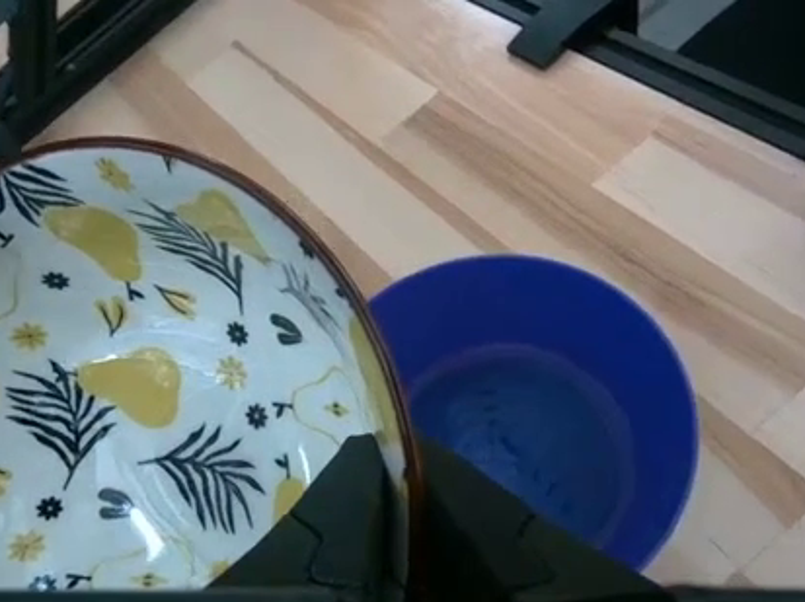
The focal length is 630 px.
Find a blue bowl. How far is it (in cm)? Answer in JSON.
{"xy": [538, 367], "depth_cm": 23.8}
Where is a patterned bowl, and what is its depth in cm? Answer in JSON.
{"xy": [96, 417], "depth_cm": 15.9}
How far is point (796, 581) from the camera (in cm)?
18.9
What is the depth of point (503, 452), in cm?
23.5
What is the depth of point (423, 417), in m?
0.250
